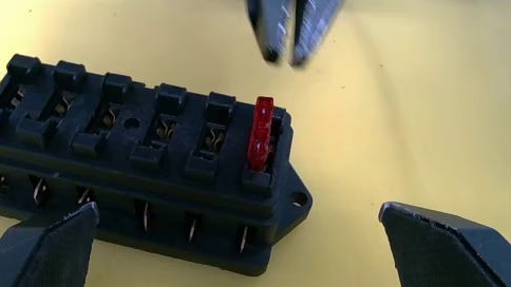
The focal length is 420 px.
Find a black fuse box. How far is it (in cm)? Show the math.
Location: (64, 137)
Opposite edges: (120, 243), (157, 87)
Size in the image = sqrt((157 - 120)**2 + (243 - 87)**2) = 160 px
True size ~ 4.9 cm
Distance from the camera = focal length * true size / size in the image = 420 * 4.9 / 160 = 12.9 cm
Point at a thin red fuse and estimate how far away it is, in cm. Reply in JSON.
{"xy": [259, 144], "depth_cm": 11.3}
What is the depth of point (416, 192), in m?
0.144
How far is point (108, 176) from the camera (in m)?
0.117
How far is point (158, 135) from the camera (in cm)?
12.6
